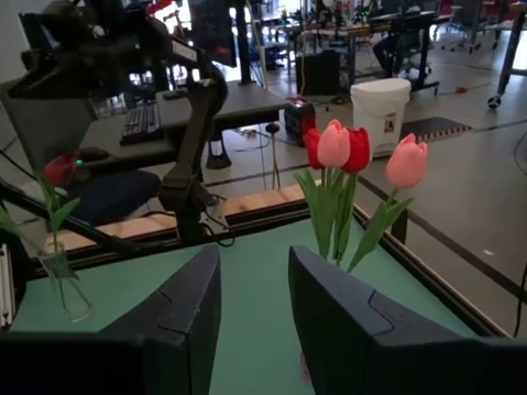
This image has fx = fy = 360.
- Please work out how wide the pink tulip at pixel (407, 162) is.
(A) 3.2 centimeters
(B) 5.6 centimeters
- A
